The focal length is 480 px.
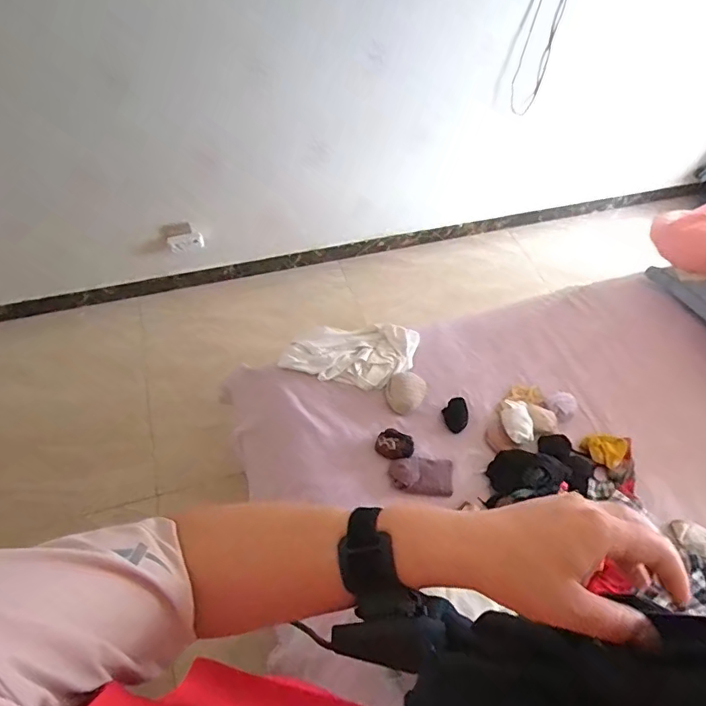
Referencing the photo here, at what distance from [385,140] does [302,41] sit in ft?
1.70

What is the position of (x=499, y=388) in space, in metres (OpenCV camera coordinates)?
(0.350, 0.084, 1.155)

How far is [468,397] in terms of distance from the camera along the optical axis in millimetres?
1102

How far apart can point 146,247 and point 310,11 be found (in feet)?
2.77

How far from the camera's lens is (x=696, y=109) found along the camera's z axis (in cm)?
197.0

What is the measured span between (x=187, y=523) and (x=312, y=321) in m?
1.64

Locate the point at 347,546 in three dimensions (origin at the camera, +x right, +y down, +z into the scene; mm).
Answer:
(-3, 125, 310)

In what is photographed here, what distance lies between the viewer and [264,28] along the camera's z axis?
1200mm

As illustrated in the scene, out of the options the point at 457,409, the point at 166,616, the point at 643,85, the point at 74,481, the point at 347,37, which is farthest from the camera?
the point at 643,85

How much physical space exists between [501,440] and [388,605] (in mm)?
768

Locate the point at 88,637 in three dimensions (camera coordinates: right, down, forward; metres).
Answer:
(-0.138, 0.148, 0.251)

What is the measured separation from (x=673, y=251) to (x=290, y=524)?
1.36 m

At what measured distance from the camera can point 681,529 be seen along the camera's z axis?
956 mm

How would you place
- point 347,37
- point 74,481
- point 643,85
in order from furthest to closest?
1. point 643,85
2. point 74,481
3. point 347,37

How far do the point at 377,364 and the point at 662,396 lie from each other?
0.72m

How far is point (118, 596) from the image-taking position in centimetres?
27.9

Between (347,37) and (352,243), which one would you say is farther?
(352,243)

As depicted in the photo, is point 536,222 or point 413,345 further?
point 536,222

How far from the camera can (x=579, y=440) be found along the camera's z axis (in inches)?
41.42

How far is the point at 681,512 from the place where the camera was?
3.343 ft

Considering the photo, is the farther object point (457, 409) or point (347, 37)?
point (347, 37)

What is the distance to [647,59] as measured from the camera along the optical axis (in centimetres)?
174.6

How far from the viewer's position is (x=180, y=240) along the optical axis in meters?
1.58
